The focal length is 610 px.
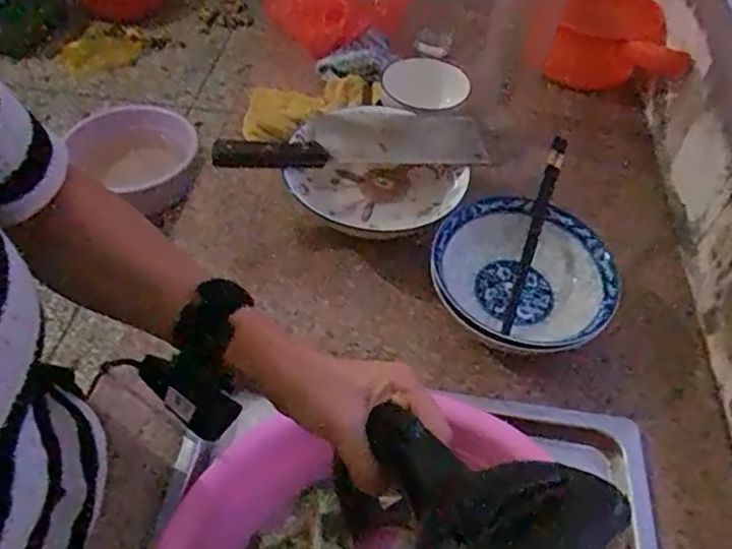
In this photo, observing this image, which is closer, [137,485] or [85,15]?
[137,485]

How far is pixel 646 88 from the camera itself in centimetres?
80.3

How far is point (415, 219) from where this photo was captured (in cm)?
66.7

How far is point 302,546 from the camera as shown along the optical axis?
0.544 m

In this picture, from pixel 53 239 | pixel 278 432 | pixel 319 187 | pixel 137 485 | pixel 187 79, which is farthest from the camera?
pixel 187 79

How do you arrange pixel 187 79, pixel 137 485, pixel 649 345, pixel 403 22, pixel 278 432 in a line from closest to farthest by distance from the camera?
pixel 137 485 < pixel 278 432 < pixel 649 345 < pixel 403 22 < pixel 187 79

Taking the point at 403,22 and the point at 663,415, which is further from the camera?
the point at 403,22

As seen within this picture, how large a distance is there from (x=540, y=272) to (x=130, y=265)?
41.2 cm

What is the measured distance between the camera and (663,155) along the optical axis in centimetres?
78.4

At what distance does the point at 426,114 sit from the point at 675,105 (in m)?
0.315

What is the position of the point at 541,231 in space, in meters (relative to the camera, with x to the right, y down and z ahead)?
(0.184, -0.045, 0.642)

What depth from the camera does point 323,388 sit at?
0.360 metres

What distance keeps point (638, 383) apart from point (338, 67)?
53.9cm

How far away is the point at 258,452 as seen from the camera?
1.793ft

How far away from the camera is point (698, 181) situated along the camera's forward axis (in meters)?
0.719

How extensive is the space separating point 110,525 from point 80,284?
0.202 m

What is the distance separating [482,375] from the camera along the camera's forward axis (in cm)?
58.1

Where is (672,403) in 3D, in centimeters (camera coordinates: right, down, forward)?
(29.1, 12.2, 58.2)

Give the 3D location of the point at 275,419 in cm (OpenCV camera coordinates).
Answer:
(-8.2, 13.0, 55.0)

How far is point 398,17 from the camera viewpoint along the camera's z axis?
0.989 metres

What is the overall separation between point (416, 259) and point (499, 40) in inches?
18.03

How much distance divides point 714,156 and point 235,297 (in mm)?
570

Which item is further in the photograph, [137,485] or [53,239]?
[137,485]
